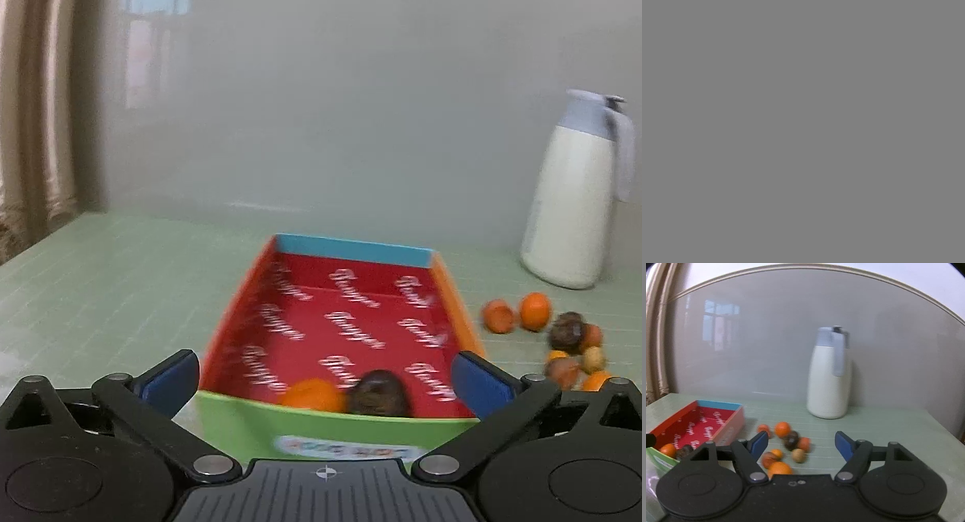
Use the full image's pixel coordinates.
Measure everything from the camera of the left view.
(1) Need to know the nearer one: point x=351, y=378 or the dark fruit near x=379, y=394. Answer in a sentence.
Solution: Of point x=351, y=378 and the dark fruit near x=379, y=394, nearest the camera position is the dark fruit near x=379, y=394.
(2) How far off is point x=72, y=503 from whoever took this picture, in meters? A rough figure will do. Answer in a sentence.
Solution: Relative to the camera, point x=72, y=503 sits at a depth of 0.04m.
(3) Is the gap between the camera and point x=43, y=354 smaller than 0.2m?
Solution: no
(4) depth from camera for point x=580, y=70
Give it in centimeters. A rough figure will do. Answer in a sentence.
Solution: Relative to the camera, point x=580, y=70 sits at a depth of 45cm.
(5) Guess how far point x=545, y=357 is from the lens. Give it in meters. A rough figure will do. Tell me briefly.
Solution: The distance between the lens and point x=545, y=357 is 0.31m.
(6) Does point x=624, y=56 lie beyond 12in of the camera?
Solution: yes
